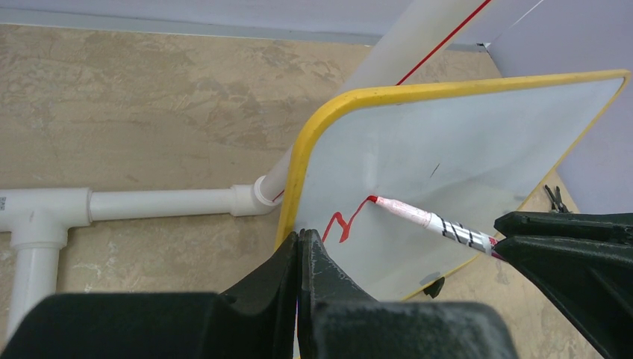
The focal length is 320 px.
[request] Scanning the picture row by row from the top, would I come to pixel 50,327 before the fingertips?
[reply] no
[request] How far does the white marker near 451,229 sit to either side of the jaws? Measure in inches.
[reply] 3.1 inches right
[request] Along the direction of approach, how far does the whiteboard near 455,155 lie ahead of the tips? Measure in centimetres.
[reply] 6.5 centimetres
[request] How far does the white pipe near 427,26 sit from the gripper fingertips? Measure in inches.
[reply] 4.2 inches
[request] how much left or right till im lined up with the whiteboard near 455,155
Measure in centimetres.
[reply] 9.2 centimetres right
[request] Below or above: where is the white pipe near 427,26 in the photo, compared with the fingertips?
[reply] above
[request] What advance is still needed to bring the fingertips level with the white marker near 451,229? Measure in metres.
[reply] 0.015 metres
